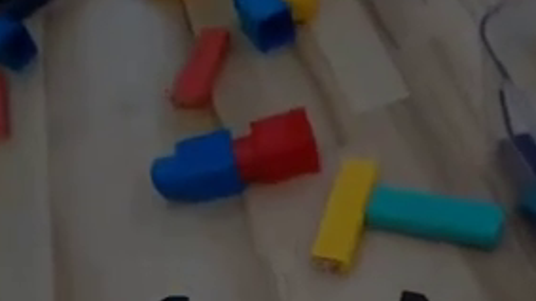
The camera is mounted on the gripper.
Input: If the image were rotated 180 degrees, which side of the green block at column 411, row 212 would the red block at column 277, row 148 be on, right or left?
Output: right
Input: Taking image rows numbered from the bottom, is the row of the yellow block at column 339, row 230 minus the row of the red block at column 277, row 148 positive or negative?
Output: negative
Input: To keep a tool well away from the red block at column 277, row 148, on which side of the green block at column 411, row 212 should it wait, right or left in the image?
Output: right
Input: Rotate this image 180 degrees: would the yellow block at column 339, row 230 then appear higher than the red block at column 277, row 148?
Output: yes
